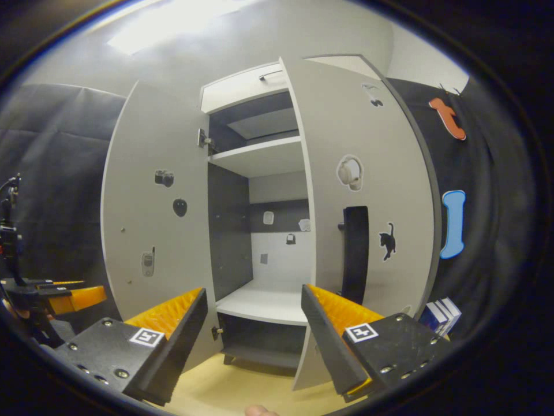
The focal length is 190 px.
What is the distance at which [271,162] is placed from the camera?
1.696 feet

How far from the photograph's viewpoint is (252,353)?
0.384 metres

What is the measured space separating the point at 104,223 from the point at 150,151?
164 millimetres

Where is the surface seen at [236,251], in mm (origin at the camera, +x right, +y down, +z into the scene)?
(-130, 161, 573)

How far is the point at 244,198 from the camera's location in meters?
0.667

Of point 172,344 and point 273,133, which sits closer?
point 172,344

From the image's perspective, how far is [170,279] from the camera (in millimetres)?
279

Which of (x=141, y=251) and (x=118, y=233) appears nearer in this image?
(x=118, y=233)

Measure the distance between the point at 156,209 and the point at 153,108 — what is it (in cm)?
22.6

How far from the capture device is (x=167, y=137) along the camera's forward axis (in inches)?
11.43

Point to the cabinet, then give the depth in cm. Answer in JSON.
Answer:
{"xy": [264, 231], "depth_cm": 70.5}

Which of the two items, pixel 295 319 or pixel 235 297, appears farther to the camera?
pixel 235 297

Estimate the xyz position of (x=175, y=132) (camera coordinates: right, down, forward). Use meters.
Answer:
(-0.204, -0.183, 0.313)

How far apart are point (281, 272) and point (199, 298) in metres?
0.606

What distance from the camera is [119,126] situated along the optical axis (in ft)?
0.602

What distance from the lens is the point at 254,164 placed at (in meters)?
0.527

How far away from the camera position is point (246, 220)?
0.669 m

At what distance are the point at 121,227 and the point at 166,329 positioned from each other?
21.4 centimetres
